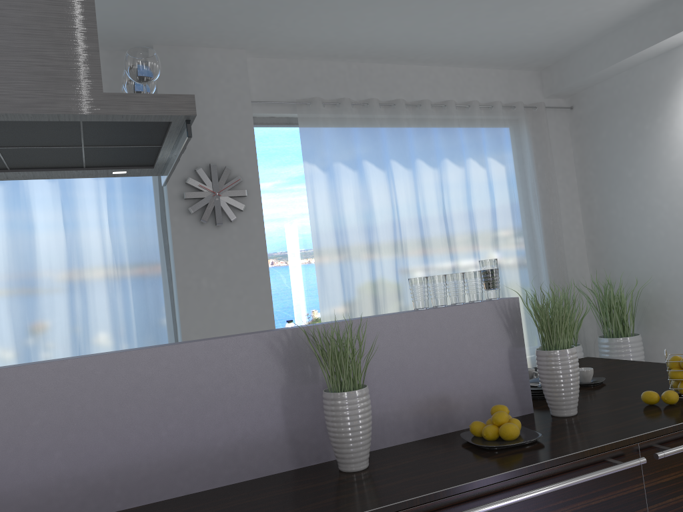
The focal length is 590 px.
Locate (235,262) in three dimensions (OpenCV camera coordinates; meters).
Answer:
(-0.86, 0.05, 4.79)

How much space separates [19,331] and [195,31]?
256 centimetres

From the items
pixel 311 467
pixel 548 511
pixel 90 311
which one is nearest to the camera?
pixel 548 511

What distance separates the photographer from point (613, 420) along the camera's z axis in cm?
204

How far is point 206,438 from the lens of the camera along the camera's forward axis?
1.80 m

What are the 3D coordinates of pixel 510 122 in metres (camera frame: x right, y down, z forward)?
(1.75, -1.39, 6.13)

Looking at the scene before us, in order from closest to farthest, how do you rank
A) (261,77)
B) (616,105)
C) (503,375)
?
(503,375) < (261,77) < (616,105)

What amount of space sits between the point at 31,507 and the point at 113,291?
9.89 feet

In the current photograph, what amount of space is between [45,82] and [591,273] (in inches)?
232

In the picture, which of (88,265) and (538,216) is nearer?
(88,265)

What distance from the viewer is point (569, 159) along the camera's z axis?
6.46 m

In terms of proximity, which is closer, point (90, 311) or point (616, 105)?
point (90, 311)

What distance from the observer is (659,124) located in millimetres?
5491

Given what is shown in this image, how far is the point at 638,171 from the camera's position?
574cm

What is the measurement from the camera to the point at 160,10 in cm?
417

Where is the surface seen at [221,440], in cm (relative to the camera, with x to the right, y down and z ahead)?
(-37, 57, 181)

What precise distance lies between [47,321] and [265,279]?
1.64 meters

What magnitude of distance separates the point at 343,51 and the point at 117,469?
14.3ft

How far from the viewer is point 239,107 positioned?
4924 mm

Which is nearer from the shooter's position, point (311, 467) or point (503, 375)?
point (311, 467)

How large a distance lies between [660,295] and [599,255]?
2.65ft

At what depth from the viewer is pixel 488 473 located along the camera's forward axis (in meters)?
1.64

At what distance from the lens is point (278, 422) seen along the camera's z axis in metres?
1.89
